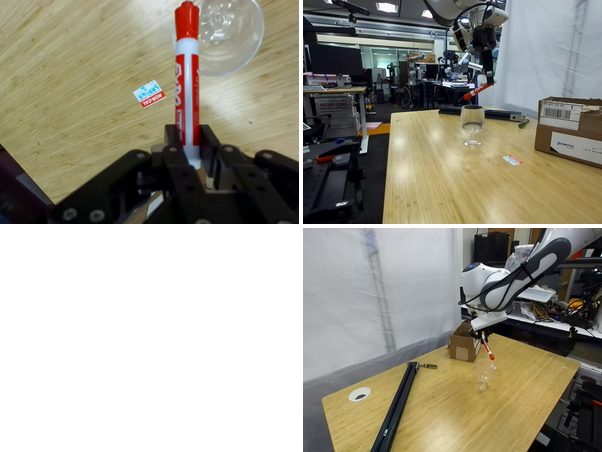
What's the spatial distance between the spot at 287,88 and the marker near 187,71? Reply in plain English.
approx 26.1 centimeters
what is distance of the marker near 187,71 to the camera
Reply in plain English.
The camera is 16.0 centimeters from the marker near 187,71.
How far does the camera sit from the spot at 227,168? Reply in plain English.
11.2 centimeters or so.
